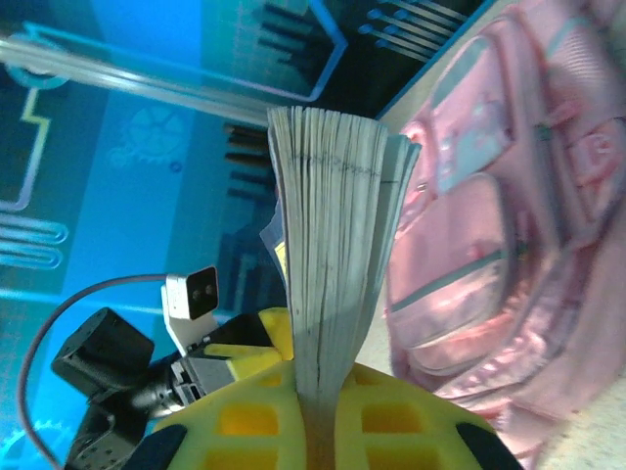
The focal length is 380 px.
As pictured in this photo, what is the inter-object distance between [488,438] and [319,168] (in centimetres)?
5.3

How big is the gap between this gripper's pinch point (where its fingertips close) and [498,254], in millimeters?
270

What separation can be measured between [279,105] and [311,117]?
36.39 inches

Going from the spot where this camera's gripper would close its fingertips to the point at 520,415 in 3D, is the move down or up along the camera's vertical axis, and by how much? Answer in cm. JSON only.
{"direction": "down", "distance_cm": 10.5}

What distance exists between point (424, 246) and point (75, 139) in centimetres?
79.3

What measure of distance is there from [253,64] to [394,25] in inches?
12.03

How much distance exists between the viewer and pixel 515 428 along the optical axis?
0.989 feet

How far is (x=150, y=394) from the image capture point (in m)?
0.361

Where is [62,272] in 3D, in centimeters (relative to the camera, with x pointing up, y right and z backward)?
(-7.0, -52.5, -78.9)

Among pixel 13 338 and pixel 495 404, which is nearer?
pixel 495 404

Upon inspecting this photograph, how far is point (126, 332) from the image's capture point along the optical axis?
0.355 m

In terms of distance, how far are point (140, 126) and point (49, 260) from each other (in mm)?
349

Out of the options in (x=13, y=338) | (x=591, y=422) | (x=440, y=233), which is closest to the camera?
(x=591, y=422)

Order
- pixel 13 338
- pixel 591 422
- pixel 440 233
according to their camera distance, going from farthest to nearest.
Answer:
pixel 13 338 > pixel 440 233 > pixel 591 422

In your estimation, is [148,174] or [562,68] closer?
[562,68]

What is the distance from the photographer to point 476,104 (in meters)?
0.399

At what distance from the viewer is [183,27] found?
0.716m

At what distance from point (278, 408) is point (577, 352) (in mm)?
294

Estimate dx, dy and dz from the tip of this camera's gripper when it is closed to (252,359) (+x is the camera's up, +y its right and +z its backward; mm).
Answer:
(-53, -46, -183)

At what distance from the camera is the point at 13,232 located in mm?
776

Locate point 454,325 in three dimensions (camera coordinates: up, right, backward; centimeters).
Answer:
(-7.9, 12.8, -35.0)

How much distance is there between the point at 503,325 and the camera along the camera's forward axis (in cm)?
32.4

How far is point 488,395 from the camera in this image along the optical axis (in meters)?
0.319

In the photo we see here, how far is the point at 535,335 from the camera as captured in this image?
0.930 feet

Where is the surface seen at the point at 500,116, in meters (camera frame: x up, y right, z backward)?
(0.115, 0.174, -0.356)

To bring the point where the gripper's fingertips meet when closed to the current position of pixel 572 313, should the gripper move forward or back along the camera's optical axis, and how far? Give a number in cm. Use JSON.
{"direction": "forward", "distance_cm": 18.3}

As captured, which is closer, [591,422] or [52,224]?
[591,422]
